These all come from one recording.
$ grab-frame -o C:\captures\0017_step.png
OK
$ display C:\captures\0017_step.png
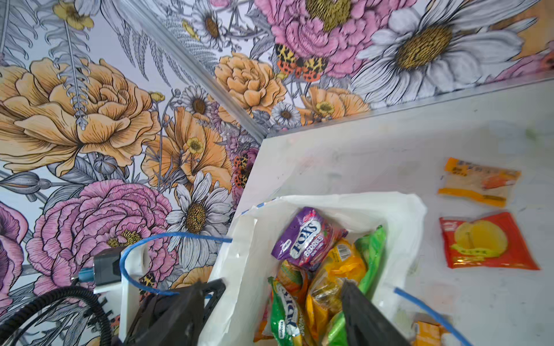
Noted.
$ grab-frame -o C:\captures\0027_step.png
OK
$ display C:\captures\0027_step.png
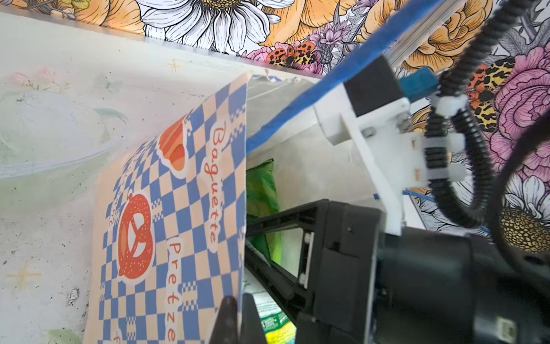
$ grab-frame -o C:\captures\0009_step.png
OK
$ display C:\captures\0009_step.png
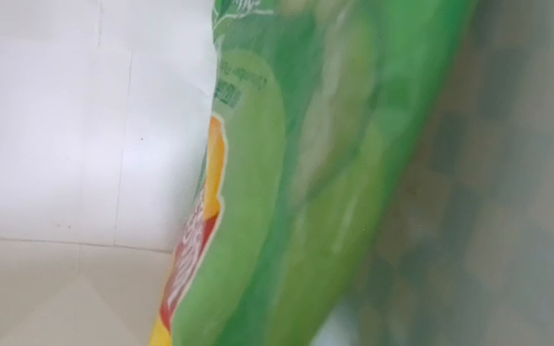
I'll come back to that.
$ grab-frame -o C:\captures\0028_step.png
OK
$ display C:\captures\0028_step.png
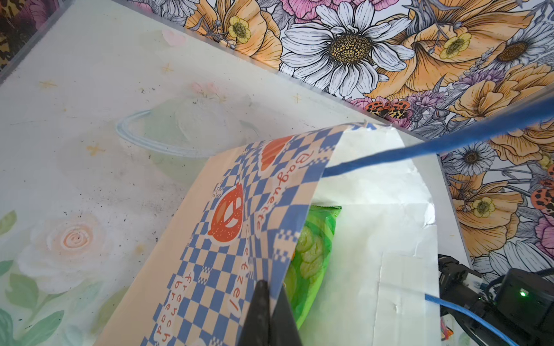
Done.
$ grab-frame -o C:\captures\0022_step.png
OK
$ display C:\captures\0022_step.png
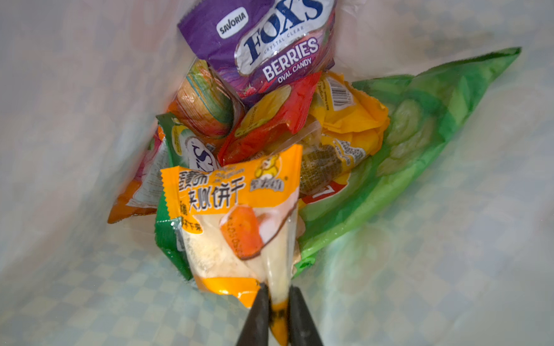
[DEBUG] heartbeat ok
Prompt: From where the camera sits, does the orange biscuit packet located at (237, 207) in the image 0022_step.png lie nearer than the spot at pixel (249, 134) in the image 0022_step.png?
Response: yes

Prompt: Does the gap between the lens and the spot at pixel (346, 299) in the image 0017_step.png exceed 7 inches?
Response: no

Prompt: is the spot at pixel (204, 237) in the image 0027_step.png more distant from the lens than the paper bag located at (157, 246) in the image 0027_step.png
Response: no

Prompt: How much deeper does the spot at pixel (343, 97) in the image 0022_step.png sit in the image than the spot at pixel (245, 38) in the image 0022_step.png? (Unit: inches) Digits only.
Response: 1.7

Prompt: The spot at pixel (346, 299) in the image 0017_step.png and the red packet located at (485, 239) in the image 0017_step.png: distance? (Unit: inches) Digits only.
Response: 15.9

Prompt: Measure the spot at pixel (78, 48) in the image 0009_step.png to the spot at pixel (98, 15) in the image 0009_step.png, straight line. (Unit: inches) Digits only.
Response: 0.7

